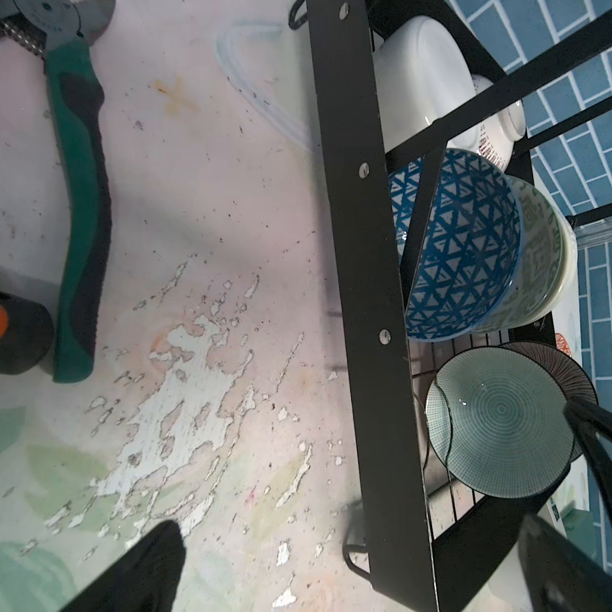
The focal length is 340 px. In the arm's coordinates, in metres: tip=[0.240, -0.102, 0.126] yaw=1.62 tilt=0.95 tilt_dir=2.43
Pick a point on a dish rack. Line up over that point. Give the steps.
Dish rack: pixel (360, 223)
Going straight down, the gripper lands at: (183, 471)
Offset right in the picture: about 0.075 m
Offset up in the picture: about 0.133 m
Picture right, in the arm's axes = (cos(yaw), sin(yaw)) = (cos(1.62), sin(1.62)) = (-0.049, 0.999)
Picture up, in the arm's axes = (-sin(yaw), cos(yaw)) = (-0.999, -0.049)
Move = offset right * picture right + offset up * picture up = 0.075 * (-0.049, 0.999) + 0.133 * (-0.999, -0.049) = (-0.137, 0.068) m
New position = tip + move = (0.240, -0.102) + (-0.137, 0.068) = (0.103, -0.034) m
Distance to move = sqrt((-0.137)^2 + 0.068^2) = 0.153 m
Lined up before moving (within 0.02 m)? 0.153 >= 0.02, so no
